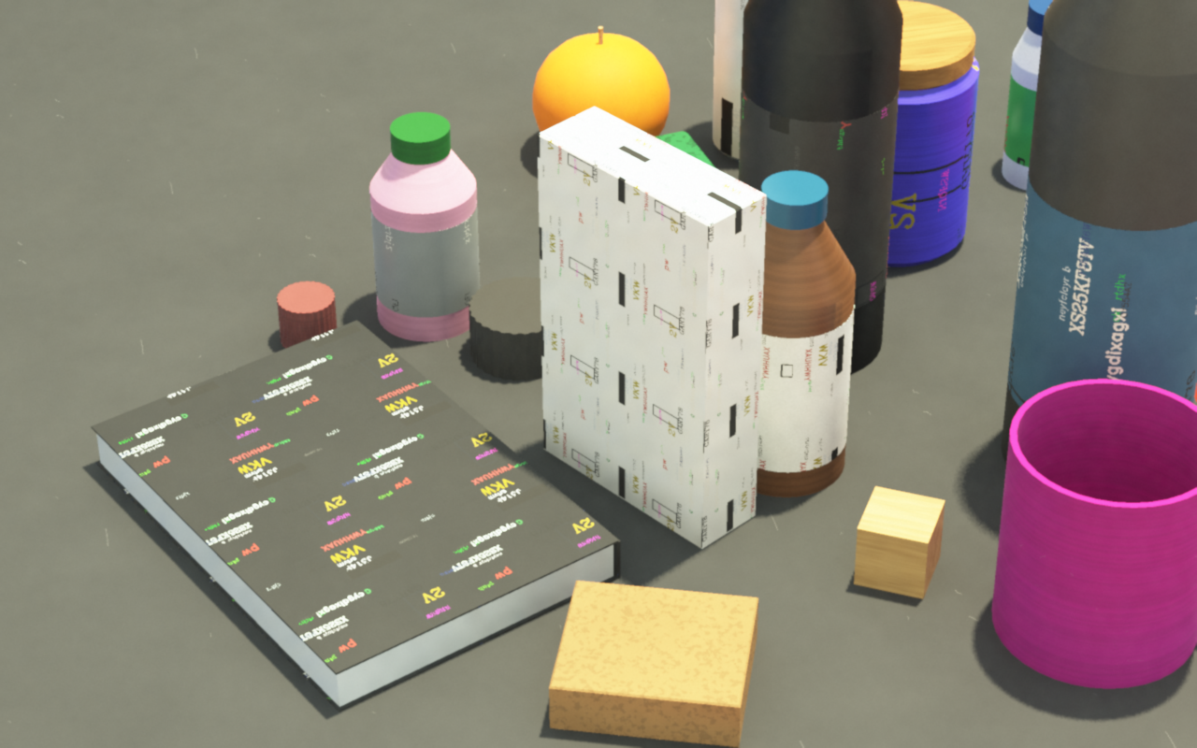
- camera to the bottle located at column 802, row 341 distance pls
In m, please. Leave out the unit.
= 1.25
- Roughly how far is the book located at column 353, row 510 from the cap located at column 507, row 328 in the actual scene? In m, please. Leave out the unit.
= 0.15
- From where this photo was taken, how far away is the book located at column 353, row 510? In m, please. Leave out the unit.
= 1.26
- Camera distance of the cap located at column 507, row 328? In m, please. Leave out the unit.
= 1.36
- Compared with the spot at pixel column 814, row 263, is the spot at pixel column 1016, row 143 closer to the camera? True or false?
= false
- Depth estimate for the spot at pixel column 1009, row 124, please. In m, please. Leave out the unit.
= 1.51
